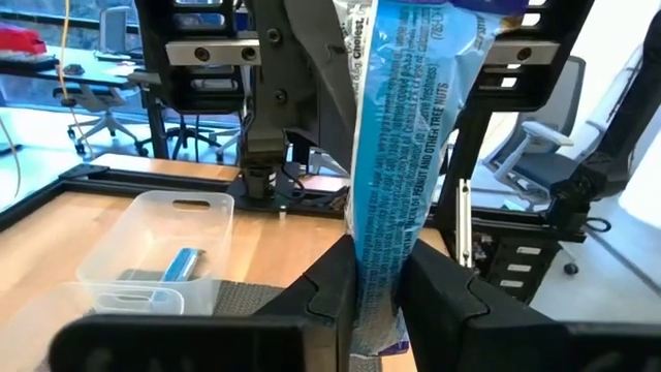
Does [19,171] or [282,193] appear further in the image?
[19,171]

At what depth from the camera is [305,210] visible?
0.645m

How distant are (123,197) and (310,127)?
628 mm

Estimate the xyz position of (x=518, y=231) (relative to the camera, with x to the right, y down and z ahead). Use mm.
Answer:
(358, 82, 642)

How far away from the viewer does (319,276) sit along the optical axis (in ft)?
0.242

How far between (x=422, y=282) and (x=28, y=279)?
0.575m

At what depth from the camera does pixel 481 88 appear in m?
0.174

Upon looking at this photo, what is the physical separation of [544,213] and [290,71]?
2.289ft

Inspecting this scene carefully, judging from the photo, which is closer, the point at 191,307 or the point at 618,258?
the point at 191,307

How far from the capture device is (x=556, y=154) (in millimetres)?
2143

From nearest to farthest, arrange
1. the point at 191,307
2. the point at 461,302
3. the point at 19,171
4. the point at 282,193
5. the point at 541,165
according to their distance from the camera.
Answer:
the point at 461,302 < the point at 191,307 < the point at 282,193 < the point at 541,165 < the point at 19,171

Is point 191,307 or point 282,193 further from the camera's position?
point 282,193

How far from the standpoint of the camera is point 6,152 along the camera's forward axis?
2555 mm

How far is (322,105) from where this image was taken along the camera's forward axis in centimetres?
14.6

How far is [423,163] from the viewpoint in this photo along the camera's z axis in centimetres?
7.3

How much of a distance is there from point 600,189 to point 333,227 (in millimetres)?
474

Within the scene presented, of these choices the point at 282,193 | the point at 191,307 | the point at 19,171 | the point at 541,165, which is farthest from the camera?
the point at 19,171

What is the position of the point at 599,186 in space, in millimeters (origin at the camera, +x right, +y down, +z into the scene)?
(460, -5, 573)

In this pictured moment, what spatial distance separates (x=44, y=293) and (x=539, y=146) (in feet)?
8.021

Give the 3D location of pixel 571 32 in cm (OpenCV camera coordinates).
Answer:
(10.7, -7.0, 14.9)

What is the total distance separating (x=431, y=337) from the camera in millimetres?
68

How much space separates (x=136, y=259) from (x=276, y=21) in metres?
0.478

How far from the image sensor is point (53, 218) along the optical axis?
56.0cm
